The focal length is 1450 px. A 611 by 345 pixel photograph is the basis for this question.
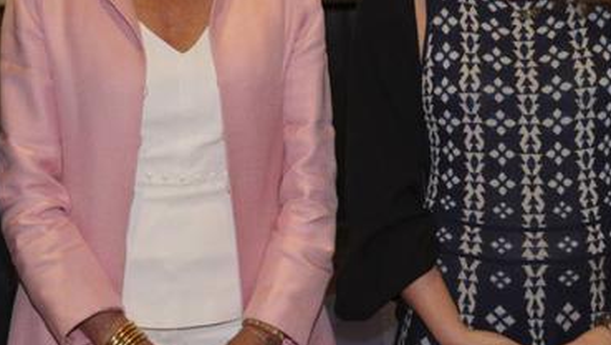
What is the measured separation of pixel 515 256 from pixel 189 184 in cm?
54

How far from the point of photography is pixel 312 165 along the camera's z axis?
2423mm

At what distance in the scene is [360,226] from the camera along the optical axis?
231cm

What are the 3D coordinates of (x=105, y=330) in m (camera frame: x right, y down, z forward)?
(-0.31, 0.25, 2.29)

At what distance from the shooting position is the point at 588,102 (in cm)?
227

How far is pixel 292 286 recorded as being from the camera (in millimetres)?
2348

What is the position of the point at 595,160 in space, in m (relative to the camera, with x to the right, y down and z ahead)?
(0.46, -0.02, 2.30)

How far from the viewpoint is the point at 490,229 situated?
2.28 metres

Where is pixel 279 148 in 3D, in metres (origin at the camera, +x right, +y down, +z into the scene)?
(-0.04, -0.04, 2.43)

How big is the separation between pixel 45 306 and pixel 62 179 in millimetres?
215

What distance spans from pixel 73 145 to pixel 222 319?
0.37 meters

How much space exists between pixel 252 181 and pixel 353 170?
171 millimetres

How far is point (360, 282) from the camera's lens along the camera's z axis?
2313mm

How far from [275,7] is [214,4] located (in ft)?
0.34

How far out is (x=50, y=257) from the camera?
7.59 ft

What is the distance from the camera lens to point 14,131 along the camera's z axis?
2383 millimetres

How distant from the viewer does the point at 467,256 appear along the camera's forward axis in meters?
2.29

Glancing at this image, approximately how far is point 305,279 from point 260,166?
20cm
